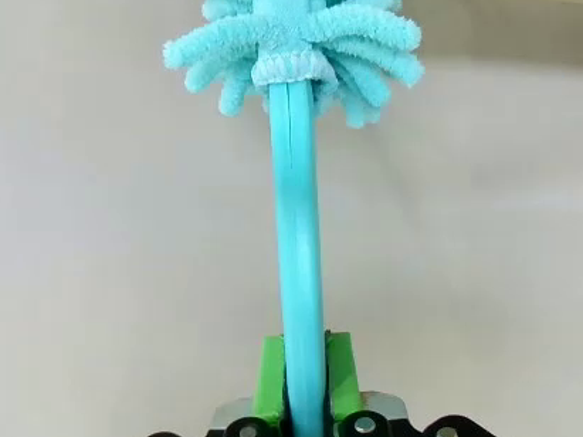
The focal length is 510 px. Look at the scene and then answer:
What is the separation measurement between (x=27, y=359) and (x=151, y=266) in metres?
0.17

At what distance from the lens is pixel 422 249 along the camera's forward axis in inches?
13.35

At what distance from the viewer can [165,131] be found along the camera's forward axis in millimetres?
386

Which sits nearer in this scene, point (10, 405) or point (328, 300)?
point (328, 300)

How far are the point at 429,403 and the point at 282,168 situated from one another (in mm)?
279

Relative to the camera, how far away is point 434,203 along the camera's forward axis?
1.104 feet

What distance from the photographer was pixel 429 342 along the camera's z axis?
0.34 meters

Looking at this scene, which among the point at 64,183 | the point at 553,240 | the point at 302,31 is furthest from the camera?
the point at 64,183

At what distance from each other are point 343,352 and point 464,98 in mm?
251

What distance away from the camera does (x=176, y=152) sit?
0.39 meters

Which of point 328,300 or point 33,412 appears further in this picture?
point 33,412

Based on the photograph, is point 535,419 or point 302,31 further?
point 535,419

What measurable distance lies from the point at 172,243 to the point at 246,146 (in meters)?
0.09

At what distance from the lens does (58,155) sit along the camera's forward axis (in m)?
0.41

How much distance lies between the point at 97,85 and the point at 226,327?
0.23m

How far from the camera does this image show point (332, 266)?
0.35m

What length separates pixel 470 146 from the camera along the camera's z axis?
0.33 metres

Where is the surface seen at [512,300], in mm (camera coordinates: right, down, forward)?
(149, 55, 323)

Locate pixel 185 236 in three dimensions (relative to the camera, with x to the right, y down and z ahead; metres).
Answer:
(-0.080, 0.013, 0.384)

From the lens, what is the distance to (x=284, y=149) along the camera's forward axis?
11.8 cm

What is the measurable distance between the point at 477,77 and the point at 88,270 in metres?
0.34

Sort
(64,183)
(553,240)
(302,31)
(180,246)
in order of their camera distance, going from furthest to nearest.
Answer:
(64,183) → (180,246) → (553,240) → (302,31)

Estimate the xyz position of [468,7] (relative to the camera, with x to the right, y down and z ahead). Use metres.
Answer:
(0.125, -0.147, 0.326)
